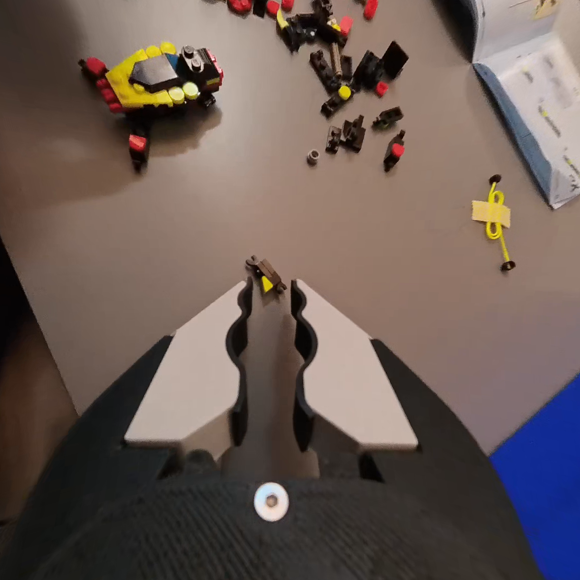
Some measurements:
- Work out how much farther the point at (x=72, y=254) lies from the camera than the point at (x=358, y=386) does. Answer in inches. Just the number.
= 2.6
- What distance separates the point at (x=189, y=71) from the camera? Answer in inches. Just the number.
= 6.1
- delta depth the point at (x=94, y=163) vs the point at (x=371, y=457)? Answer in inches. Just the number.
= 3.6
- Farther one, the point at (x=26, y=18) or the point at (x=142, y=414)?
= point at (x=26, y=18)
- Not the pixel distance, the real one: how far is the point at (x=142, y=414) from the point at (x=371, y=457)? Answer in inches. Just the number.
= 2.1
